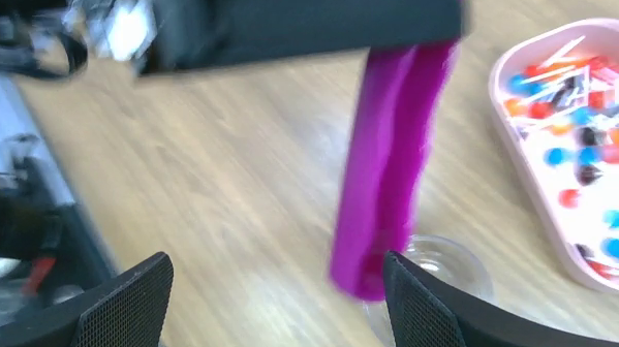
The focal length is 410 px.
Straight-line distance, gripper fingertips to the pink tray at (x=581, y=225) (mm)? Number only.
264

